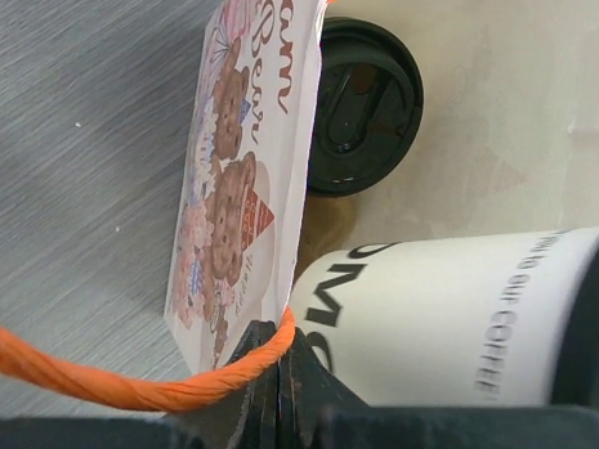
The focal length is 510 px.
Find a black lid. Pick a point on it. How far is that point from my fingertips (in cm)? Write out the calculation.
Where the fingertips would meet: pixel (275, 333), depth ~ 14.9 cm
Black lid: pixel (370, 91), depth ~ 24.7 cm
Forward = object depth - fingertip depth = 24.7 - 14.9 = 9.8 cm
Right of the fingertips ~ 4.4 cm
Down from the fingertips ~ -10.6 cm
Total distance = sqrt(forward**2 + right**2 + down**2) = sqrt(9.8**2 + 4.4**2 + (-10.6)**2) = 15.1 cm
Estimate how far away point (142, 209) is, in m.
0.355
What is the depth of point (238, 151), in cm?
18.7
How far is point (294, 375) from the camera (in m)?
0.100
